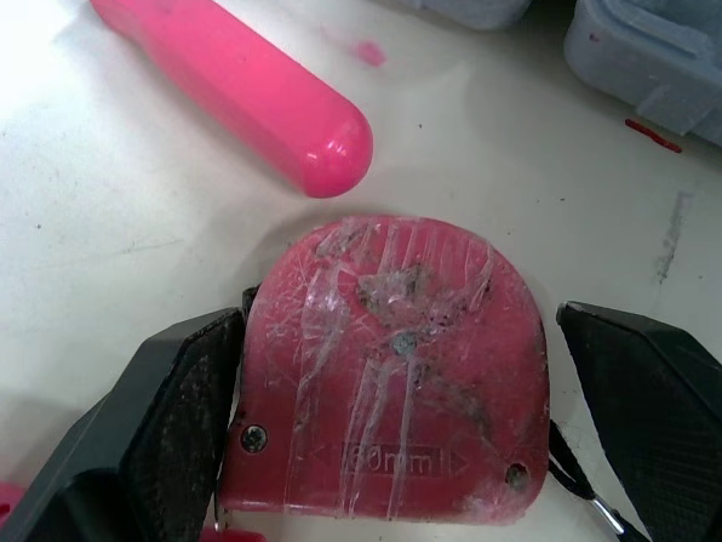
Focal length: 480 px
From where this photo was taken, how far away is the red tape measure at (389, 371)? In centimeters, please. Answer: The red tape measure at (389, 371) sits about 8.2 cm away.
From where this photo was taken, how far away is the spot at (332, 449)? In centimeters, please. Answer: The spot at (332, 449) sits about 7.9 cm away.
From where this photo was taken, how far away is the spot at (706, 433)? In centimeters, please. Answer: The spot at (706, 433) sits about 6.1 cm away.
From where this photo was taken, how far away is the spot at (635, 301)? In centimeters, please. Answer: The spot at (635, 301) sits about 10.6 cm away.
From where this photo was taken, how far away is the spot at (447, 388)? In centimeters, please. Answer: The spot at (447, 388) sits about 8.2 cm away.
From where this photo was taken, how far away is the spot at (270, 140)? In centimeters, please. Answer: The spot at (270, 140) sits about 10.1 cm away.
